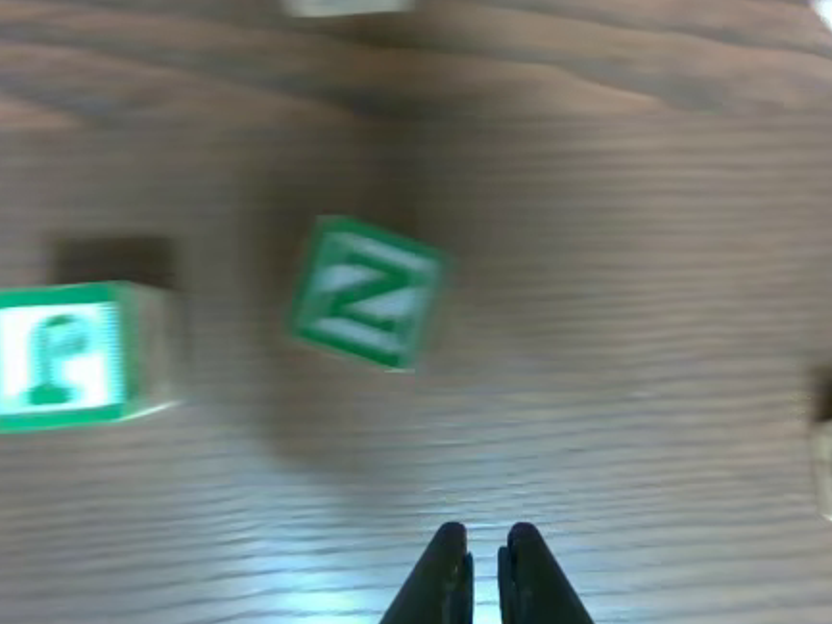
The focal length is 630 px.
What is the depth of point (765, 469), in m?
0.189
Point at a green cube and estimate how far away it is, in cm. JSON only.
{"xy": [367, 288], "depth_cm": 14.1}
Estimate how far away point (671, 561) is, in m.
0.184
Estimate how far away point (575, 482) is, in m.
0.180
